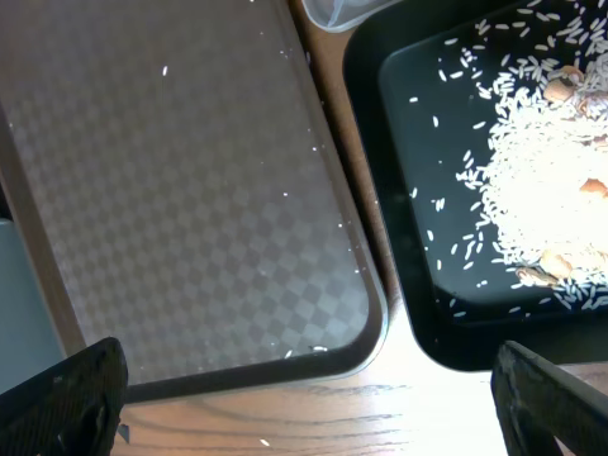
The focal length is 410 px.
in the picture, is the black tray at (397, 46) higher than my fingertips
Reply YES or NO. YES
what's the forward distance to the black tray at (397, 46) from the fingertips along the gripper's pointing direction 7.1 in
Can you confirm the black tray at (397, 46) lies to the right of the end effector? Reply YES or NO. YES
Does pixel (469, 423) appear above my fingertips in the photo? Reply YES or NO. NO
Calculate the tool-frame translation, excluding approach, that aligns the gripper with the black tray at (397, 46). right 2.0 in, up 2.7 in
